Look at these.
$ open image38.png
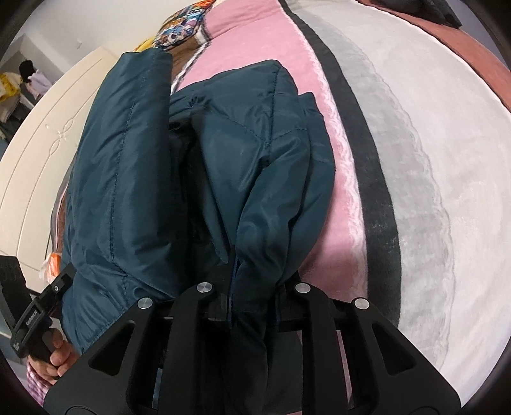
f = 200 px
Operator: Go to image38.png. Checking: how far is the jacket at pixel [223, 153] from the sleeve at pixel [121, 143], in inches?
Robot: 2.4
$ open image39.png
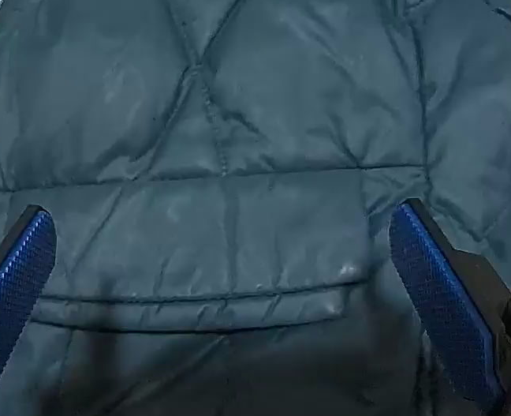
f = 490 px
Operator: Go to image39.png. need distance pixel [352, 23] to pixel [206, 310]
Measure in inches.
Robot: 5.1
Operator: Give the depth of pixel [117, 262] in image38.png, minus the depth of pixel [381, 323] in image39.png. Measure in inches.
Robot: -3.2
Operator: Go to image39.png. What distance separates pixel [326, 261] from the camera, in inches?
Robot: 6.5
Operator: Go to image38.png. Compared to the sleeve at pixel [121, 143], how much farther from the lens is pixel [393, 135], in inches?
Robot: 2.1
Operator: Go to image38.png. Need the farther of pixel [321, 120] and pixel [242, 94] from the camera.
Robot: pixel [321, 120]
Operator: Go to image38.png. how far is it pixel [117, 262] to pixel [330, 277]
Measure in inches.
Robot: 5.3
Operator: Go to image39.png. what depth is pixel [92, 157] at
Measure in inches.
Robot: 7.1
